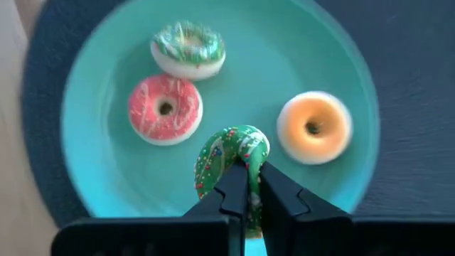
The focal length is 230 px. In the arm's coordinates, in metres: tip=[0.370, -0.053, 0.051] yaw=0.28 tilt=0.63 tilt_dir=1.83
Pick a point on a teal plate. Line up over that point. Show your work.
Teal plate: pixel (93, 92)
Going straight down, the gripper lands at: (246, 174)
Error right in the image: about -0.102 m
Error up in the image: about 0.050 m
Image right, in the arm's axes = (cos(yaw), sin(yaw)) = (cos(0.28), sin(0.28)) = (0.961, 0.276)
Image up, in the arm's axes = (-sin(yaw), cos(yaw)) = (-0.276, 0.961)
Move = error right * image right + error up * image up = -0.102 * (0.961, 0.276) + 0.050 * (-0.276, 0.961) = (-0.112, 0.020) m
Goal = tip + move = (0.370, -0.053) + (-0.112, 0.020) = (0.258, -0.033) m
Length of the move = sqrt((-0.112)^2 + 0.020^2) = 0.114 m
Lined up before the move (within 0.02 m)? 0.114 >= 0.02, so no
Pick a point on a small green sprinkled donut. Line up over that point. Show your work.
Small green sprinkled donut: pixel (231, 160)
Going straight down, the gripper lands at: (246, 174)
Error right in the image: about -0.011 m
Error up in the image: about 0.001 m
Image right, in the arm's axes = (cos(yaw), sin(yaw)) = (cos(0.28), sin(0.28)) = (0.961, 0.276)
Image up, in the arm's axes = (-sin(yaw), cos(yaw)) = (-0.276, 0.961)
Move = error right * image right + error up * image up = -0.011 * (0.961, 0.276) + 0.001 * (-0.276, 0.961) = (-0.011, -0.002) m
Goal = tip + move = (0.370, -0.053) + (-0.011, -0.002) = (0.359, -0.055) m
Length of the move = sqrt((-0.011)^2 + (-0.002)^2) = 0.011 m
Lined up before the move (within 0.02 m)? 0.011 < 0.02, so yes
